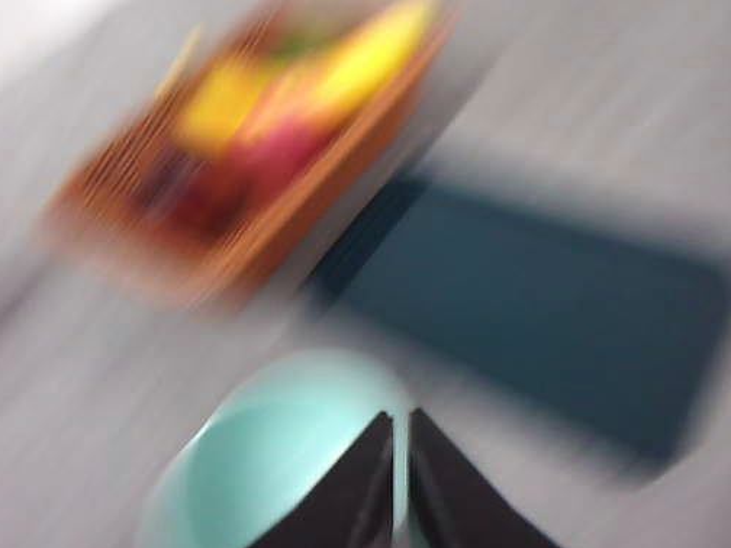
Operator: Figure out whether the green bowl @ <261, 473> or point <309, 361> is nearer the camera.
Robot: green bowl @ <261, 473>
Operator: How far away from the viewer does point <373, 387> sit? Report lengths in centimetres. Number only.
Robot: 40.6
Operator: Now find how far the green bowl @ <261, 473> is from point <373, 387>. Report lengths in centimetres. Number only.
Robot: 8.4
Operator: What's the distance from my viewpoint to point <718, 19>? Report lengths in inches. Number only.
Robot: 21.8
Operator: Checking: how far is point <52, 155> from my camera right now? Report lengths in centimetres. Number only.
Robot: 64.4
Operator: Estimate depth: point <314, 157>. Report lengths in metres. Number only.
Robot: 0.499
